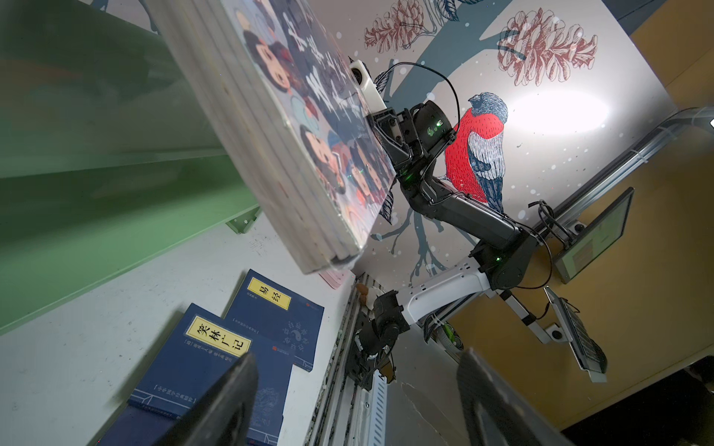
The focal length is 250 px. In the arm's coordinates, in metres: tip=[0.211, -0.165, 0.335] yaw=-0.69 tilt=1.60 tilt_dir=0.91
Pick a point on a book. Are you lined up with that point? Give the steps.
Book: at (266, 309)
Going straight down, the gripper lands: below the picture
Offset right in the picture ≈ 0.039 m
Offset up in the picture ≈ 0.314 m
Picture right, in the arm's axes = (cos(yaw), sin(yaw)) = (cos(-0.69), sin(-0.69)) = (0.771, -0.637)
Picture up, in the arm's axes = (-sin(yaw), cos(yaw)) = (0.637, 0.771)
Move = offset right × picture right + offset up × picture up = 0.039 × (0.771, -0.637) + 0.314 × (0.637, 0.771) = (0.230, 0.217) m
Target = tip + move = (0.211, -0.165) + (0.230, 0.217) = (0.441, 0.052) m
Length of the move = √(0.230² + 0.217²) = 0.316 m
Lined up (within 0.02 m)? 0.316 ≥ 0.02, so no
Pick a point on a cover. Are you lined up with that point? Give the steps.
Cover: at (206, 342)
Going straight down, the gripper lands: below the picture
Offset right in the picture ≈ -0.025 m
Offset up in the picture ≈ 0.200 m
Picture right, in the arm's axes = (cos(yaw), sin(yaw)) = (cos(-0.69), sin(-0.69)) = (0.771, -0.637)
Picture up, in the arm's axes = (-sin(yaw), cos(yaw)) = (0.637, 0.771)
Move = offset right × picture right + offset up × picture up = -0.025 × (0.771, -0.637) + 0.200 × (0.637, 0.771) = (0.108, 0.170) m
Target = tip + move = (0.211, -0.165) + (0.108, 0.170) = (0.319, 0.005) m
Length of the move = √(0.108² + 0.170²) = 0.201 m
Lined up (within 0.02 m)? 0.201 ≥ 0.02, so no
